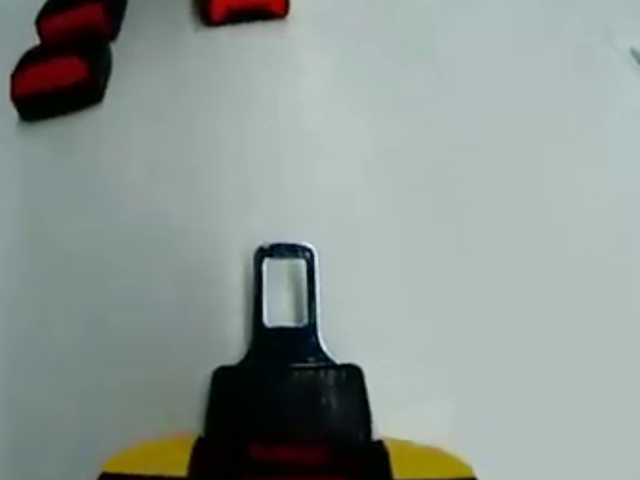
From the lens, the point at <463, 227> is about 7 in away.
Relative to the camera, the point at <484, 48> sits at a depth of 9 in.
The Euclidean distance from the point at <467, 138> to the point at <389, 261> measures 3 in.
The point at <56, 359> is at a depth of 5 in.
